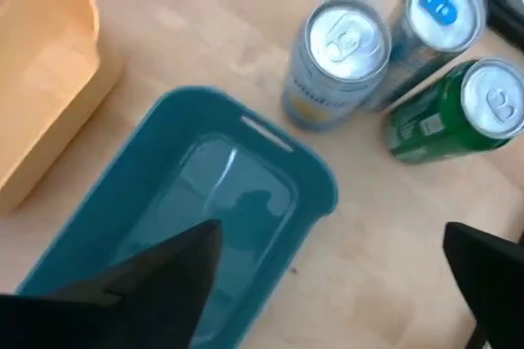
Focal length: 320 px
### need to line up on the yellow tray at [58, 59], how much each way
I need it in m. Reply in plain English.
Before approaching the yellow tray, the arm must first move 0.23 m to the left and 0.06 m up.

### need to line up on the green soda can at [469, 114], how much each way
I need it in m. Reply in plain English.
Before approaching the green soda can at [469, 114], the arm must first move 0.09 m to the right and 0.02 m up.

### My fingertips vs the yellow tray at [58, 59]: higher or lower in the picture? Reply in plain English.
The fingertips are lower in the picture.

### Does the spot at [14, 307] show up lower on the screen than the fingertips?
Yes.

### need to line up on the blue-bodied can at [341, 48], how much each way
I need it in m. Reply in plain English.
Before approaching the blue-bodied can at [341, 48], the arm must first move 0.01 m to the right and 0.06 m up.

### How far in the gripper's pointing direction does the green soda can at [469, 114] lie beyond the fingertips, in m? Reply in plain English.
Looking down the gripper's axis, the fingertips are behind the green soda can at [469, 114] by 0.10 m.

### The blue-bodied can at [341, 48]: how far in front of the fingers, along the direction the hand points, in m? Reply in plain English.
Counting only the direction the gripper points, the blue-bodied can at [341, 48] is ahead of the jaw tips by 0.11 m.

